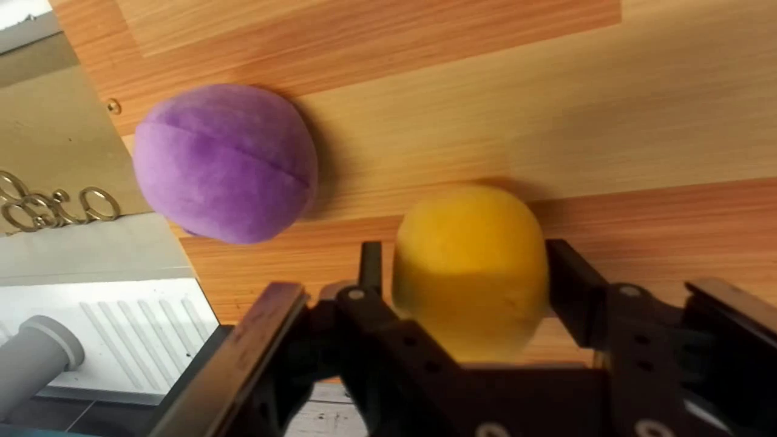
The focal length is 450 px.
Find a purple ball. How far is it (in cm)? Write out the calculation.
Location: (225, 150)
Opposite edges: (133, 164), (317, 164)
Size in pixels = 317 - 133 = 184 px
Real size ~ 6.6 cm
Distance = focal length * real size / size in pixels = 450 * 6.6 / 184 = 16.1 cm
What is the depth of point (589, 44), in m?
0.147
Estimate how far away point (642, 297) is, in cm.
12.1
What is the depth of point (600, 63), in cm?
14.9
